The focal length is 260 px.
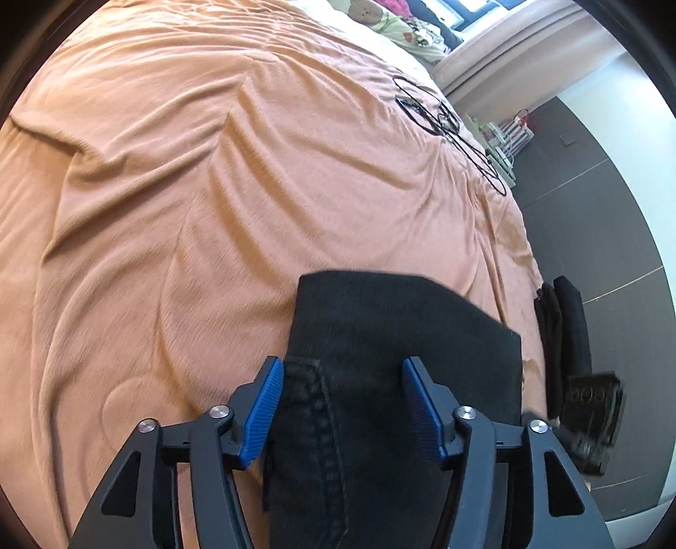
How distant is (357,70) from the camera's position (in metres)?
0.31

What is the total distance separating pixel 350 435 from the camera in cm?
10.0

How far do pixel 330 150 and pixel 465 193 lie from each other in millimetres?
256

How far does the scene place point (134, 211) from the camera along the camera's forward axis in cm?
11.1

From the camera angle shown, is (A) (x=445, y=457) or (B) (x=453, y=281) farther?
(B) (x=453, y=281)

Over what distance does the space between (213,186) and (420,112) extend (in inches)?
16.86

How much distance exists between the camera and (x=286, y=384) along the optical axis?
0.363ft

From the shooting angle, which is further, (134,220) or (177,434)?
(134,220)

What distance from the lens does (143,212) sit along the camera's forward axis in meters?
0.11

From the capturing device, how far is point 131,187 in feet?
0.35

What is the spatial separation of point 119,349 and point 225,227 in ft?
0.30

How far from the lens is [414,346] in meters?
0.13

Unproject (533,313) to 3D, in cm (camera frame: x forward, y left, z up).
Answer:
(46.5, -43.4, -4.9)

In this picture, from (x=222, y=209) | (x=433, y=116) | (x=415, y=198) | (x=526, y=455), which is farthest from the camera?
(x=433, y=116)

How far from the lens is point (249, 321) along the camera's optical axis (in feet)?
0.44

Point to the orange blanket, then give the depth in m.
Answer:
(211, 190), 0.143 m

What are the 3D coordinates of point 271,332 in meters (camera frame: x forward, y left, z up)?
(0.140, 0.038, -0.023)

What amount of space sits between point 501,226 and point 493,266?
0.525 ft
